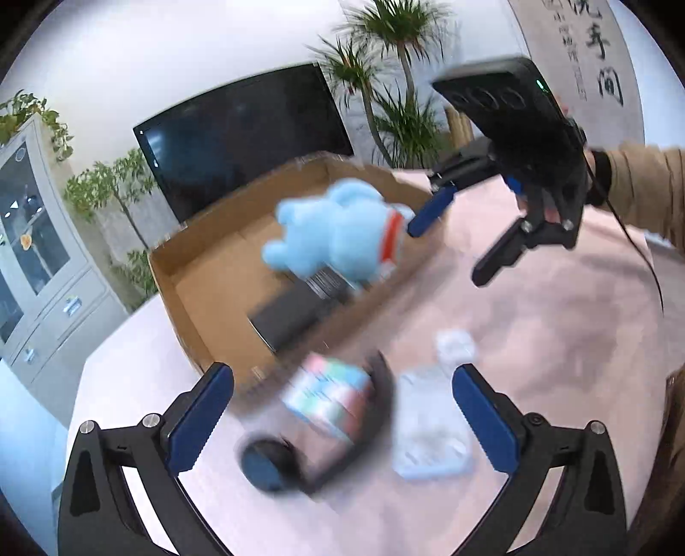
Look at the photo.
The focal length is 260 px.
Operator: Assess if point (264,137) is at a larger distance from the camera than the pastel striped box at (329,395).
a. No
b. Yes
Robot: b.
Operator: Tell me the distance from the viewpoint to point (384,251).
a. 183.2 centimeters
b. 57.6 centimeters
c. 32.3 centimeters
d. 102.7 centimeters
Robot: c.
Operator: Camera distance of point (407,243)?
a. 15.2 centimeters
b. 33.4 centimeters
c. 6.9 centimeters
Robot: b.
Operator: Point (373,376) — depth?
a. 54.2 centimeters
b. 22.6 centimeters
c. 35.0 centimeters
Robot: b.
